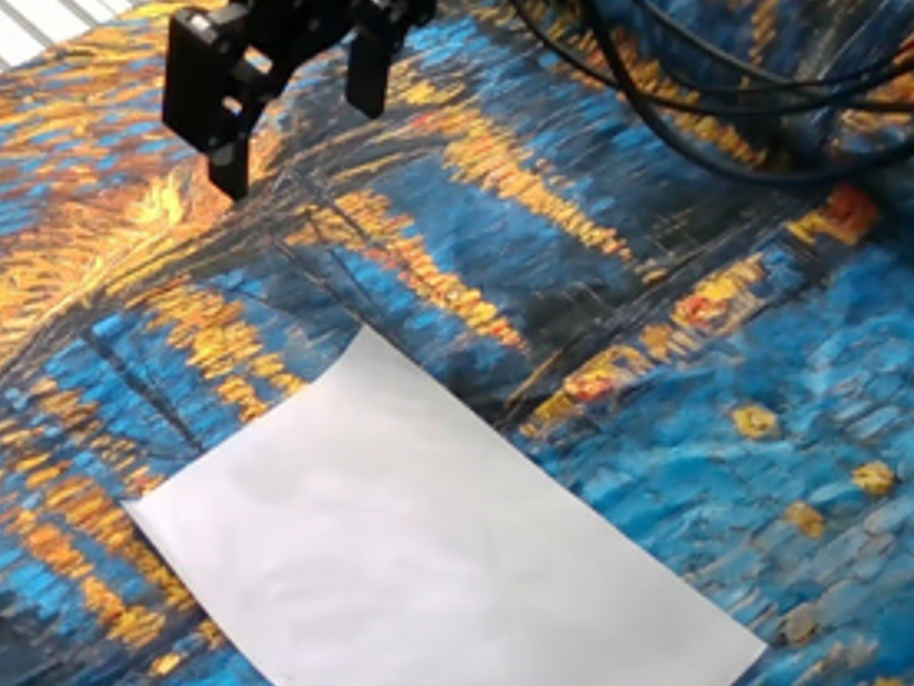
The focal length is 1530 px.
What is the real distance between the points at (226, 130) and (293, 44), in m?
0.048
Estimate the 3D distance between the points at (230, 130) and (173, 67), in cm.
3.9
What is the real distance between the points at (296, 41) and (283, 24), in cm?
0.9
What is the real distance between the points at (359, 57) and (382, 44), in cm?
2.6
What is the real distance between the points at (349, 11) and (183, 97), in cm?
8.5
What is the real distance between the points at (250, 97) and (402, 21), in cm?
10.0
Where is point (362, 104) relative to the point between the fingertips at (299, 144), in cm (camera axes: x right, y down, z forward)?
3.1, -2.3, 1.5
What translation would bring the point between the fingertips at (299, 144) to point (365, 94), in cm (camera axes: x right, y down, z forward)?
3.3, -2.6, 0.9
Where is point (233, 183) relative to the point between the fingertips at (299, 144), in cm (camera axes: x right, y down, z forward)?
-3.2, 2.4, -2.9
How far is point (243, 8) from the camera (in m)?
0.645
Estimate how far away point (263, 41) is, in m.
0.660
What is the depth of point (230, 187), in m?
0.714
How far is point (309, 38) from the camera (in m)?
0.663
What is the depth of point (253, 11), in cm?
64.5
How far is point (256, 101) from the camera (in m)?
0.678
